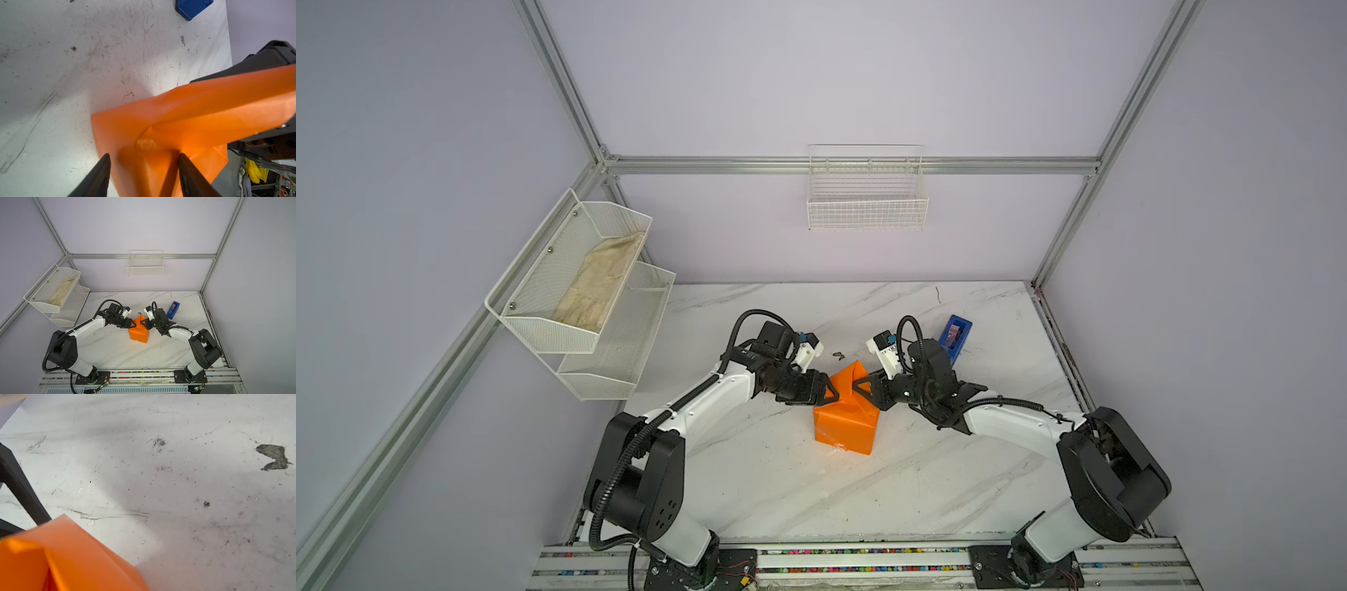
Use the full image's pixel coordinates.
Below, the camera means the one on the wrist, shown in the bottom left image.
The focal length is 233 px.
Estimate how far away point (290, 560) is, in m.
0.178
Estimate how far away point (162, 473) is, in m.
0.270
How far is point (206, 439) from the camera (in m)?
0.262
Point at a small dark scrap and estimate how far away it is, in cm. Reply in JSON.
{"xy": [273, 457], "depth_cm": 21.8}
